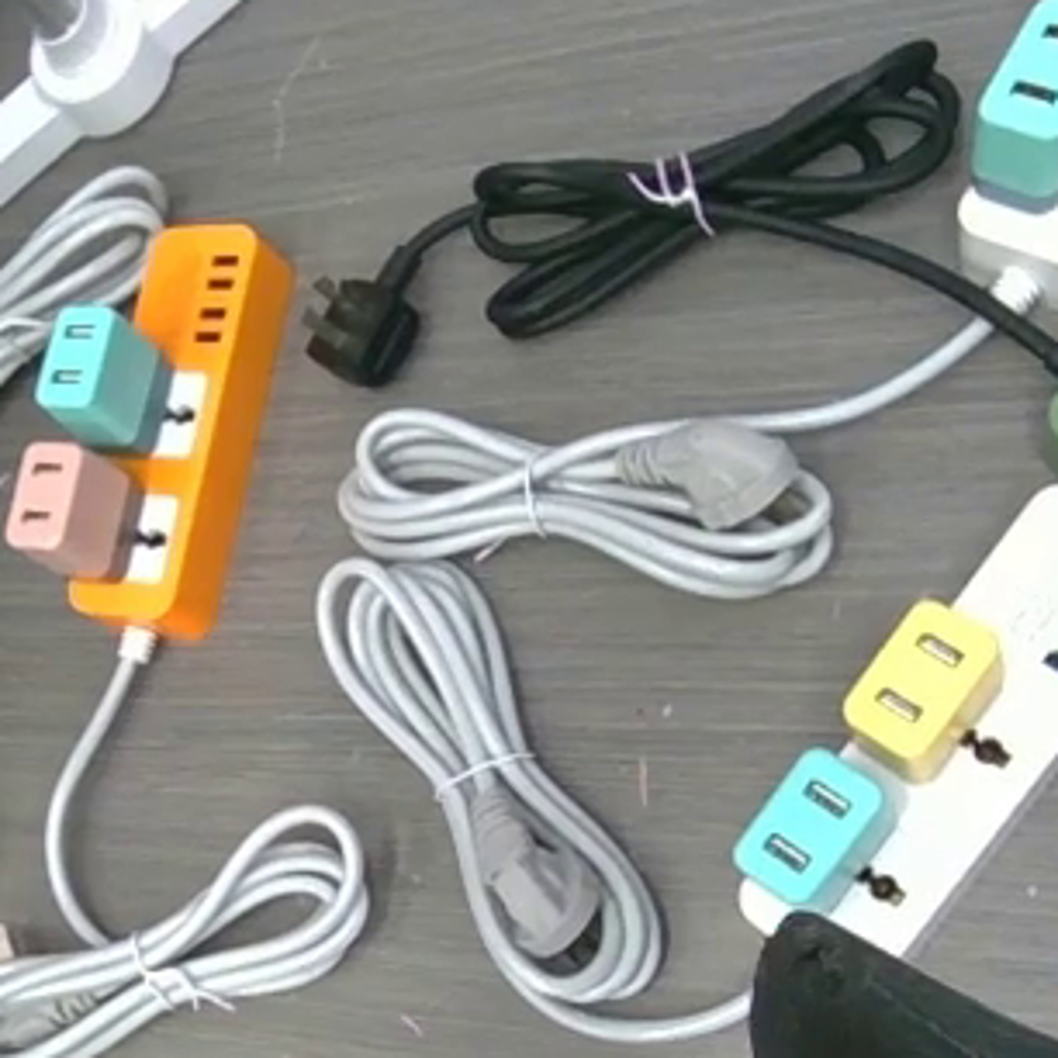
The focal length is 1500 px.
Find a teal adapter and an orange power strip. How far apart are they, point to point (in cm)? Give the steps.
Teal adapter: pixel (105, 382), depth ≈ 53.6 cm
Orange power strip: pixel (219, 285), depth ≈ 57.5 cm
Gap in the image plane ≈ 6.0 cm
Depth gap = 57.5 - 53.6 = 3.9 cm
Distance = sqrt(gap in the image plane^2 + depth gap^2) = sqrt(6.0^2 + 3.9^2) = 7.2 cm
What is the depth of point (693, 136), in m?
0.53
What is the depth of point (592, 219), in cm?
53.5
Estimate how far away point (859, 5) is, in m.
0.52
